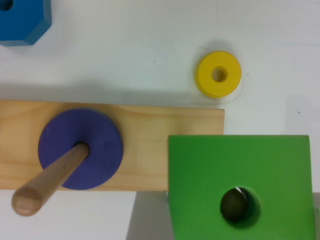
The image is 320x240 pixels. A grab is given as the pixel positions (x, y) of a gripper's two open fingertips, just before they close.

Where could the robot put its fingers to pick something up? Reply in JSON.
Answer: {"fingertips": [[13, 166], [66, 210]]}

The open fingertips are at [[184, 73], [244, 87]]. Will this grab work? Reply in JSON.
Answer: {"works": true}

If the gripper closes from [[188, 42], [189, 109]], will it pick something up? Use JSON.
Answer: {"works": false, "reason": "slips"}

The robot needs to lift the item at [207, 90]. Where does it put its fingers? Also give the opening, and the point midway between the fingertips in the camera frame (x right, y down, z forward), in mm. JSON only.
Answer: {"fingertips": [[205, 43], [226, 106]], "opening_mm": 69, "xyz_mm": [58, -46, 322]}

